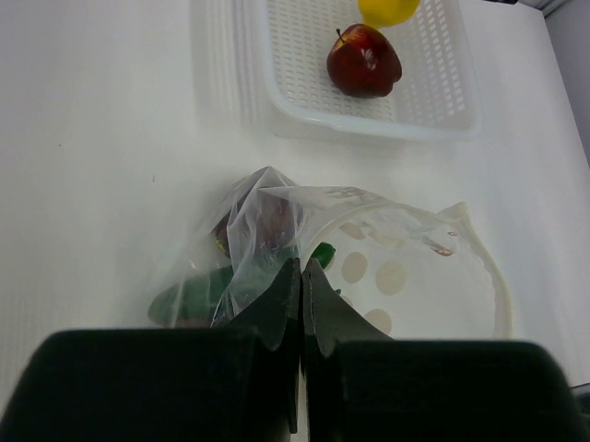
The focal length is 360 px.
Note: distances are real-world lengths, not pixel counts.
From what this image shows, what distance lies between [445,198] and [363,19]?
10.40 inches

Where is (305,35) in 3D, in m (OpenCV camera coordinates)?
(0.008, -0.244, 0.468)

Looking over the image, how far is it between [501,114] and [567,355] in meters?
0.38

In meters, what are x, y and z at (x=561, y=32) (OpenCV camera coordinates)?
(0.540, -0.389, 0.734)

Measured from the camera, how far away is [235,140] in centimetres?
39.7

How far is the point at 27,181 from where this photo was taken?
311mm

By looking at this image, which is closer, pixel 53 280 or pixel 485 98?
pixel 53 280

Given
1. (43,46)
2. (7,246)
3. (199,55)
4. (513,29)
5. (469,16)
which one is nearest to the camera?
(7,246)

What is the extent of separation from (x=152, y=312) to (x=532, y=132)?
0.65 metres

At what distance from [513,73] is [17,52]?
2.382ft

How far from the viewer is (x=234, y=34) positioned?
43.2 centimetres

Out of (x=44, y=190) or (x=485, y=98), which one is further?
(x=485, y=98)

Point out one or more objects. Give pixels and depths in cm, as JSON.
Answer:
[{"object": "basket", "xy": [369, 122], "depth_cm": 34.2}]

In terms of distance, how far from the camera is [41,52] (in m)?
0.34

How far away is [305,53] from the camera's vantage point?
18.13 inches

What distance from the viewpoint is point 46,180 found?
317 millimetres

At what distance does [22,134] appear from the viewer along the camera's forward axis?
1.045ft

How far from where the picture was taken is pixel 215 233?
0.36m
